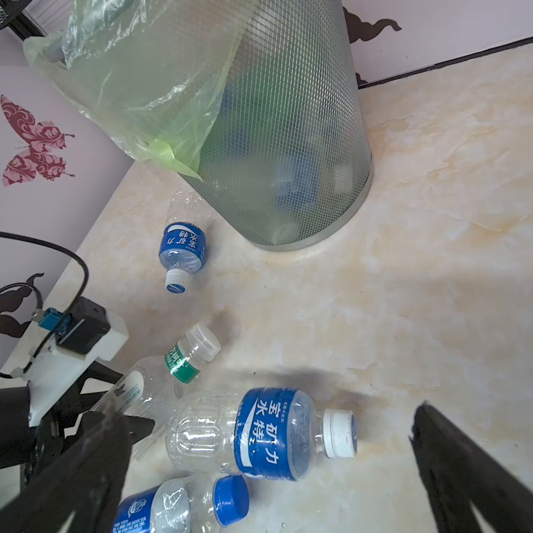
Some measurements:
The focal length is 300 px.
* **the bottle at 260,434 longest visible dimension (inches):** 6.3
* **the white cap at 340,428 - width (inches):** 1.0
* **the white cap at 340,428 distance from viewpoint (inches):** 8.8
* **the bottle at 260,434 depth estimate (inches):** 8.9
